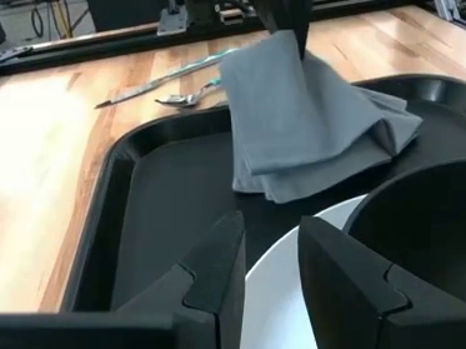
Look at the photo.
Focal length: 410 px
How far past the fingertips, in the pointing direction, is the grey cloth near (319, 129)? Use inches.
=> 8.0in
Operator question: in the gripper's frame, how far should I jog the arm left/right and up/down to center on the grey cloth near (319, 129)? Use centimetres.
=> Right by 5.4cm, down by 2.9cm
